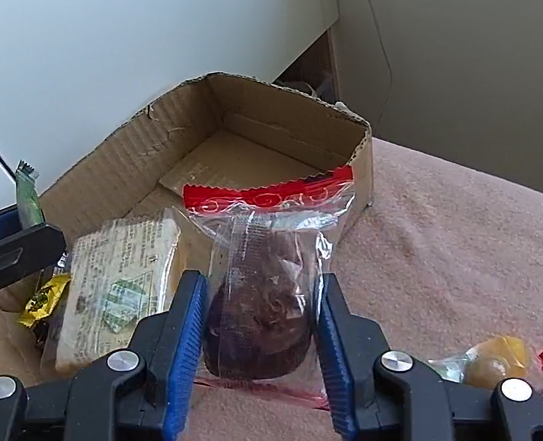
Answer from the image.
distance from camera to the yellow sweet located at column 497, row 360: 18.6 centimetres
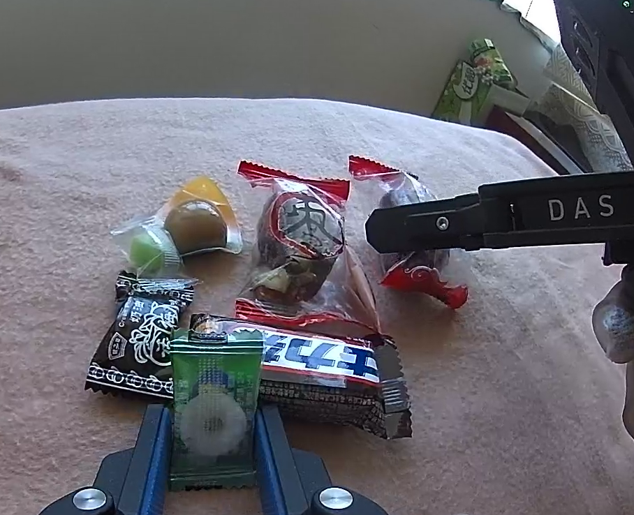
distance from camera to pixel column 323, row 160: 26.3 centimetres
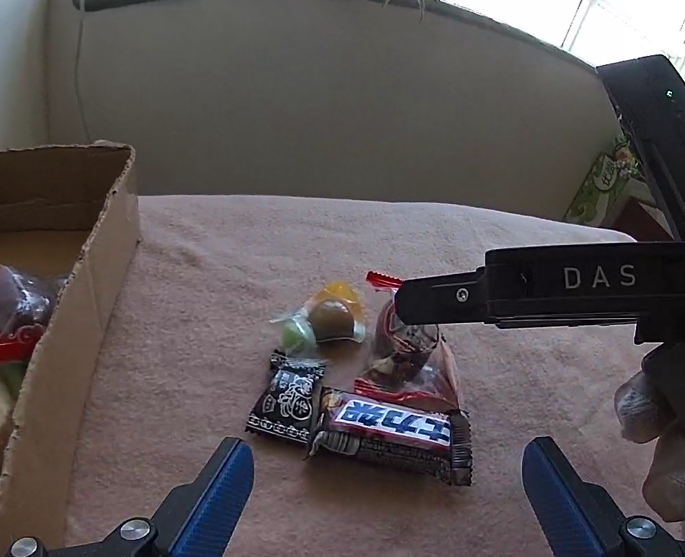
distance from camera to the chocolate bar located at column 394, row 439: 17.0 centimetres
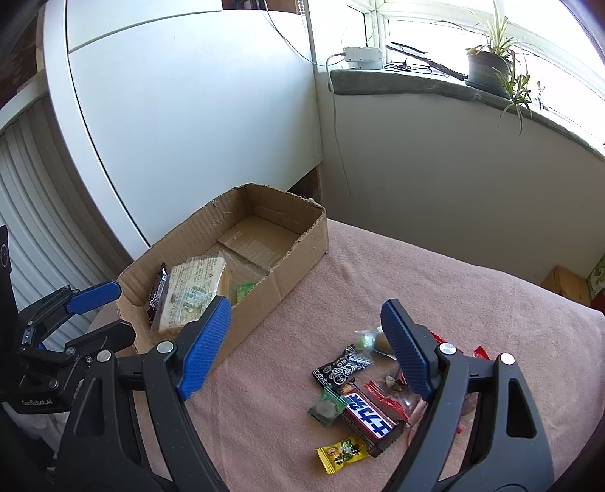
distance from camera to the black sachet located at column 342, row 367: 19.1 centimetres
